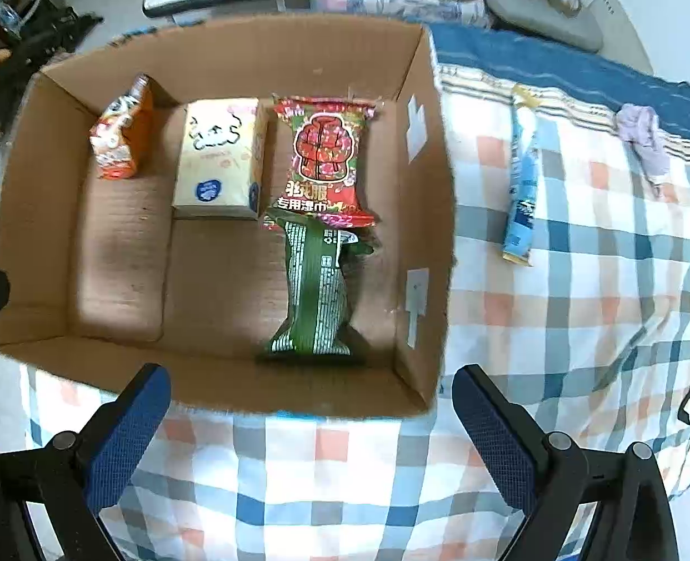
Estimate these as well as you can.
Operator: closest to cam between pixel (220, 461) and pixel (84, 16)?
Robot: Looks like pixel (220, 461).
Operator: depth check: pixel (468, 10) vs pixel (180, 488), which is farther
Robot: Pixel (468, 10) lies farther out.
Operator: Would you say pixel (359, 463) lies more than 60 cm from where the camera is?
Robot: No.
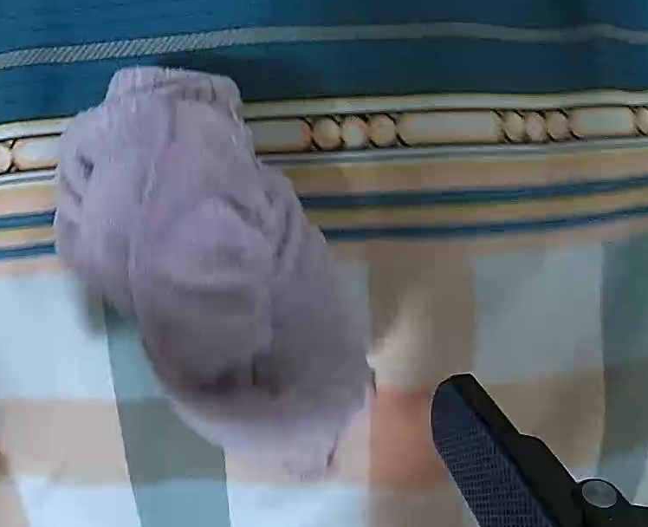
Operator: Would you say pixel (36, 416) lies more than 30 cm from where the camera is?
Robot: No.
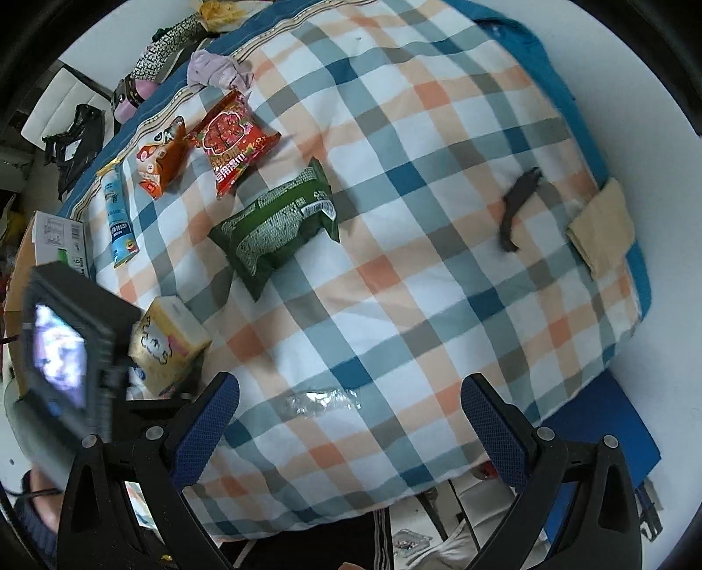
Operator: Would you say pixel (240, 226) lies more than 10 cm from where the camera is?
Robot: Yes.
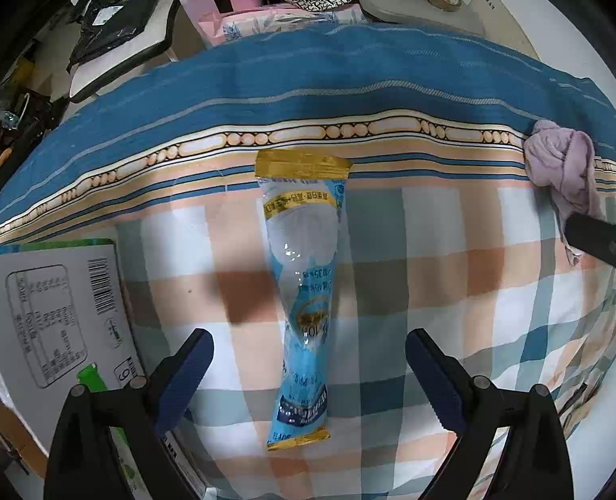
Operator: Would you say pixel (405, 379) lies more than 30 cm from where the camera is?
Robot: No.
